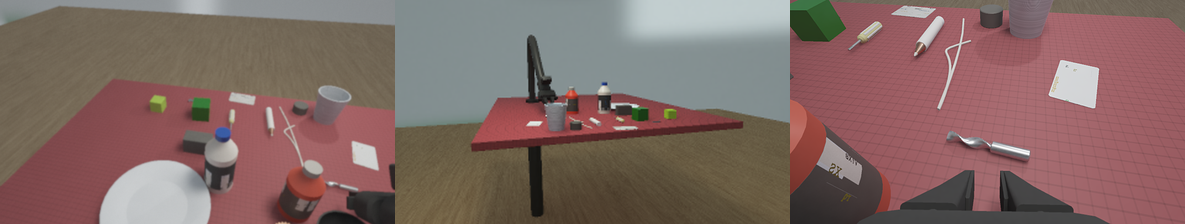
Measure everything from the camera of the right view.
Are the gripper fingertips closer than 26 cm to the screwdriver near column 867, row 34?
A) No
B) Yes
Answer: A)
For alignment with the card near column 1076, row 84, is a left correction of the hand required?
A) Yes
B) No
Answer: B)
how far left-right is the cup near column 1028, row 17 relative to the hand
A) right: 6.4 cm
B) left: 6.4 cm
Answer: A)
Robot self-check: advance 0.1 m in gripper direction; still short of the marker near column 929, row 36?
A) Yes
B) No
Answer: A)
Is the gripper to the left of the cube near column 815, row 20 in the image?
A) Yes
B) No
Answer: B)
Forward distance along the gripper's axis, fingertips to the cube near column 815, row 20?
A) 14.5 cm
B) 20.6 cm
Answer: B)
